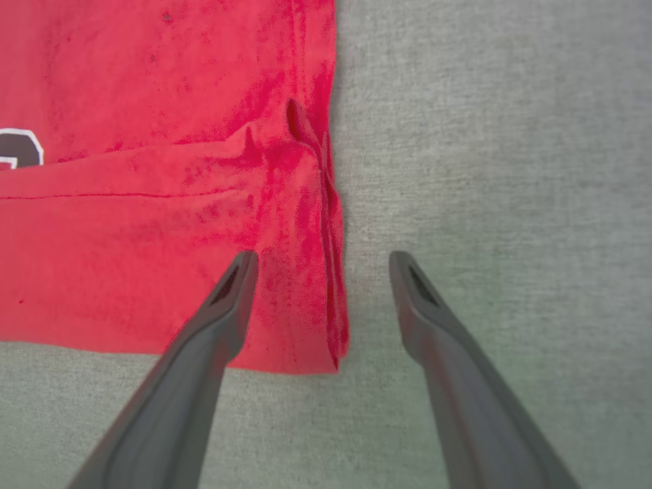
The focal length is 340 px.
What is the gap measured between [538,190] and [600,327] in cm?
5.0

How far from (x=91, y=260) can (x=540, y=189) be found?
180 millimetres

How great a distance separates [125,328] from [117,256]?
0.032 metres

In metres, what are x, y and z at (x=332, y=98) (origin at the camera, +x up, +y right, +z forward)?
(0.055, 0.002, 0.125)

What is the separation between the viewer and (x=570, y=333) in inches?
4.35

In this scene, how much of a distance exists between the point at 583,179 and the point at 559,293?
0.039 m

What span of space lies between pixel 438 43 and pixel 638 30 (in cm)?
6.8

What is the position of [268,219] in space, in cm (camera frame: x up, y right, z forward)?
(1.0, -2.2, 12.5)

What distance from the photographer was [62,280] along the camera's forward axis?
0.146m

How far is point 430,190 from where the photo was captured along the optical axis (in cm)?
11.8

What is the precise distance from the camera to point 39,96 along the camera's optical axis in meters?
0.150

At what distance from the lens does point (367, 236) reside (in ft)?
0.398

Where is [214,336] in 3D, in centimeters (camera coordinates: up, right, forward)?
(-2.1, -2.6, 7.6)

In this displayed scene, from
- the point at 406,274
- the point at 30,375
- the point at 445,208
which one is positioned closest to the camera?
the point at 406,274

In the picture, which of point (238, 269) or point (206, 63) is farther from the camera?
point (206, 63)

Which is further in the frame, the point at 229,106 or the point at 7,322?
the point at 7,322

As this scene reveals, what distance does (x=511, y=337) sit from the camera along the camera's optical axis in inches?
4.47

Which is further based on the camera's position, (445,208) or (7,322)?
(7,322)

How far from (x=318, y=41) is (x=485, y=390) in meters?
0.123

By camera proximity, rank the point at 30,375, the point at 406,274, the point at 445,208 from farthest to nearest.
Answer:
1. the point at 30,375
2. the point at 445,208
3. the point at 406,274

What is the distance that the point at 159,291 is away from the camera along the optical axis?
0.453ft

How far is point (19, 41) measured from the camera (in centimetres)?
15.6

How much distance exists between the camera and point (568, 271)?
0.362ft
